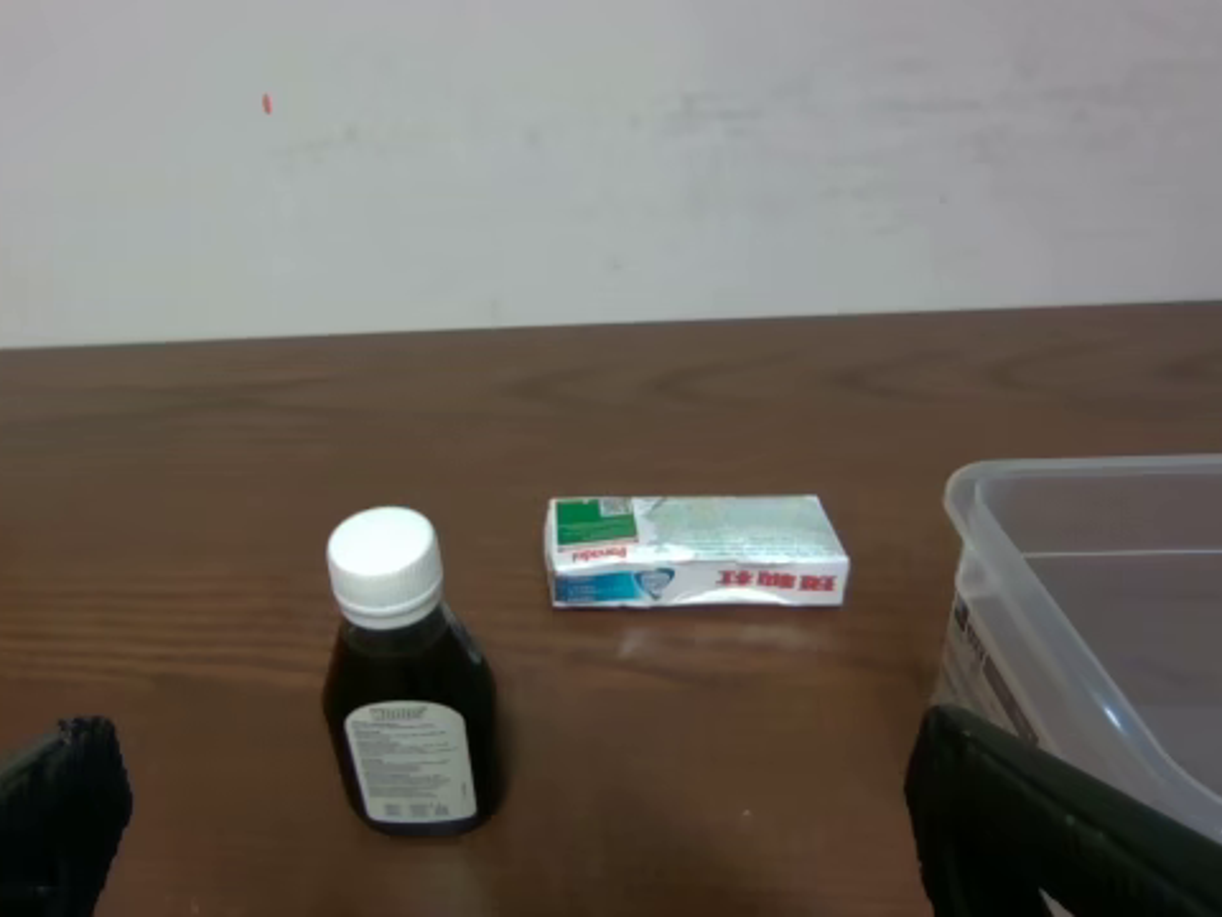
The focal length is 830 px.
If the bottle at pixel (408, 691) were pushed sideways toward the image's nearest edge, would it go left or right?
Left.
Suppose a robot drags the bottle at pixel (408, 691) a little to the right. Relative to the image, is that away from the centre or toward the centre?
Toward the centre.
